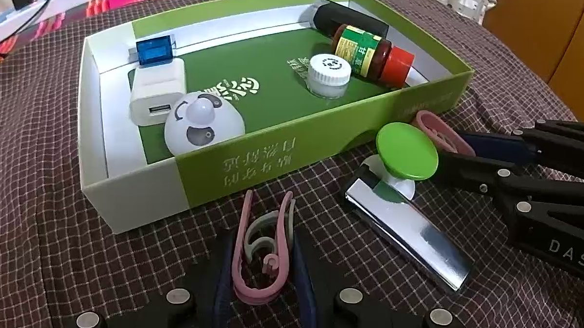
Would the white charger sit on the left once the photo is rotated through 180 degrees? No
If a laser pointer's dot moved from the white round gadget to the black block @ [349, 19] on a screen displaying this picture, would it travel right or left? Right
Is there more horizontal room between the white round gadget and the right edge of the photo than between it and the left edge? Yes
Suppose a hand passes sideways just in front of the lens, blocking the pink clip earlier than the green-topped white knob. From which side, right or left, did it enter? Left
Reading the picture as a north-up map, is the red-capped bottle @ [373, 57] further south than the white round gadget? No
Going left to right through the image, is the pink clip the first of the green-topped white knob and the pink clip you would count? Yes
